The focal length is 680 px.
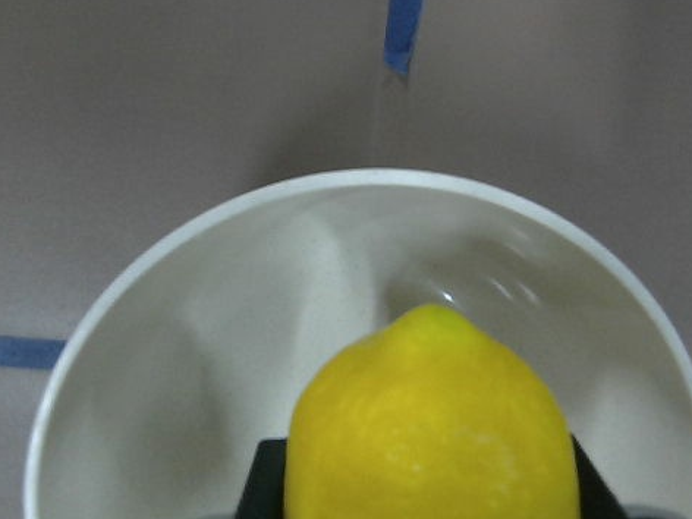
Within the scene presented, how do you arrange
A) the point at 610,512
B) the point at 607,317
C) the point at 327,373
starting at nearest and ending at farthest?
the point at 610,512, the point at 327,373, the point at 607,317

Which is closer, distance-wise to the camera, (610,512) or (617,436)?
(610,512)

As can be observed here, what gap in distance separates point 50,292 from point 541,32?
0.548 feet

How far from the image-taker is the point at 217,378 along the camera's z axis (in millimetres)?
200

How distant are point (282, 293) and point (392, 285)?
3.3cm

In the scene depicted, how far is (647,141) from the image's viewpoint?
204 millimetres

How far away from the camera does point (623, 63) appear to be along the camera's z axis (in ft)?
0.655

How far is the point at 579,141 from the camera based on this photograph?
8.03 inches

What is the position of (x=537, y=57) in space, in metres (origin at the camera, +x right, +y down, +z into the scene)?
(0.057, -0.060, 0.199)

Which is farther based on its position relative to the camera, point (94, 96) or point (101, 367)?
point (94, 96)

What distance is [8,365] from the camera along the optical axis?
214 mm

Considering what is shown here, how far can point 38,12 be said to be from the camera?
0.637 ft

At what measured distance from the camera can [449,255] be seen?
202mm

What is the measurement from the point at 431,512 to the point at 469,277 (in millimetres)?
96

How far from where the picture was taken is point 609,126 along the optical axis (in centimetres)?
20.3

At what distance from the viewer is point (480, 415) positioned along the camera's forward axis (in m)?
0.129

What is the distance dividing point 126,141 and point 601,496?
15.6 centimetres

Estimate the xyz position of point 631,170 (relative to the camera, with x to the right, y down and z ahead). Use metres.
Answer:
(0.087, -0.027, 0.206)

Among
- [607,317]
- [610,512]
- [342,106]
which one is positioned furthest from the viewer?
[342,106]

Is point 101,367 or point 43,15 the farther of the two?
point 43,15

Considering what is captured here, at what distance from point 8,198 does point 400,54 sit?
0.407ft

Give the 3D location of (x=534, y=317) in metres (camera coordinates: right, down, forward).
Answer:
(0.057, 0.017, 0.205)
